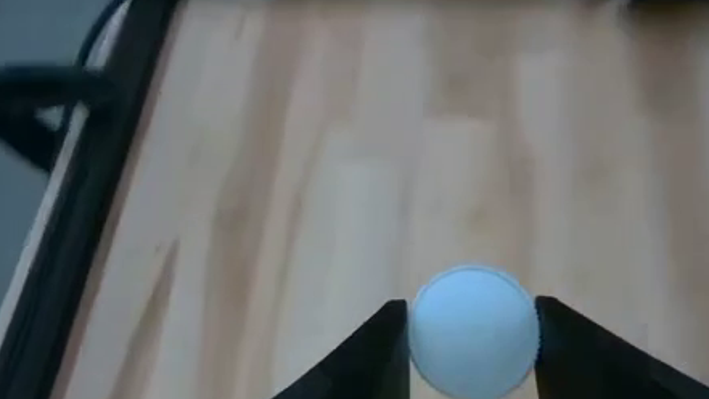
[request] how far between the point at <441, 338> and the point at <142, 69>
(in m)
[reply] roughly 0.336 m
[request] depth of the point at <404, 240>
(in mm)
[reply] roughly 290 mm
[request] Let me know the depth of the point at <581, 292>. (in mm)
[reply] roughly 259 mm
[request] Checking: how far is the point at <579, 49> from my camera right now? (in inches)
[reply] roughly 13.1 in
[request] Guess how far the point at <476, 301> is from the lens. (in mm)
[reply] roughly 91 mm
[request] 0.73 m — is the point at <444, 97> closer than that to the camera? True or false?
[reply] true
